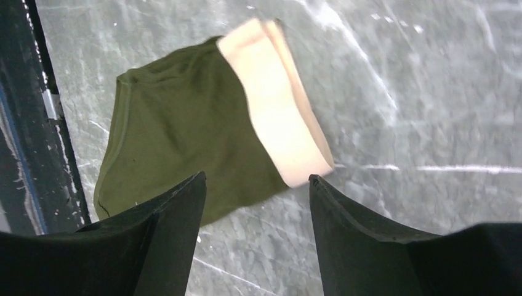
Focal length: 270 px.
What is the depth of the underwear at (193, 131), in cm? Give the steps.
Real size ≈ 15.0 cm
Edges: (163, 57), (227, 214)
Apparent size = √((227 - 163)² + (214 - 57)²) = 170 px
Depth = focal length × real size / apparent size = 270 × 15.0 / 170 = 23.8 cm
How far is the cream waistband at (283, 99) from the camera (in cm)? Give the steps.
Real size ≈ 4.6 cm
Edges: (249, 114), (304, 90)
Apparent size = √((304 - 249)² + (114 - 90)²) = 60 px
Depth = focal length × real size / apparent size = 270 × 4.6 / 60 = 20.7 cm
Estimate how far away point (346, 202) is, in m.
0.10
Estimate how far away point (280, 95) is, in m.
0.20
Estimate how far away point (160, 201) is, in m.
0.10
